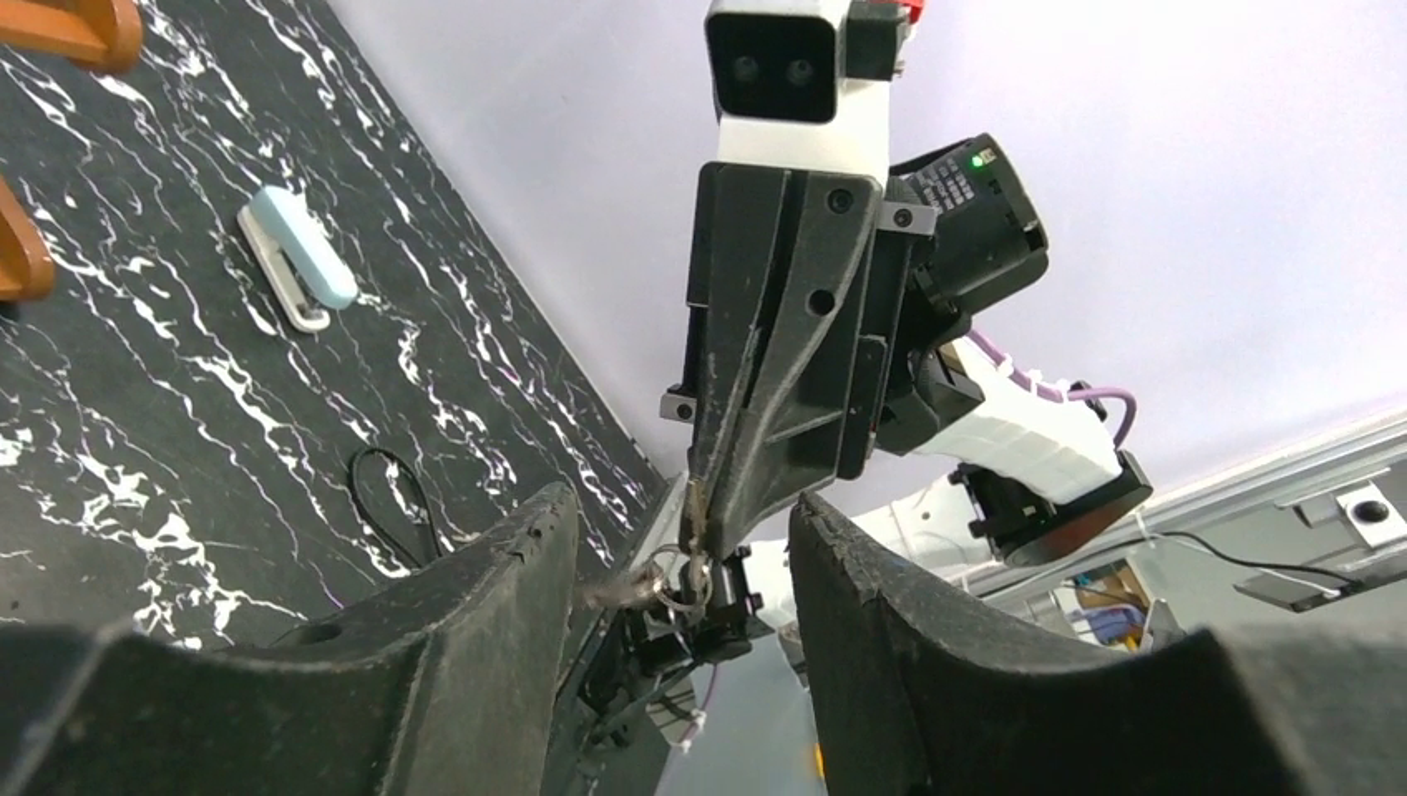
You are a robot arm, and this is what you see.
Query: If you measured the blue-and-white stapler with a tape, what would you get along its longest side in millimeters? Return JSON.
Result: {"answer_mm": 104}
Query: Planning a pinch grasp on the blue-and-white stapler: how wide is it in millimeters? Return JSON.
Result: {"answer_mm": 50}
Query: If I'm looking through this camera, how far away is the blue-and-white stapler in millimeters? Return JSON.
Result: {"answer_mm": 514}
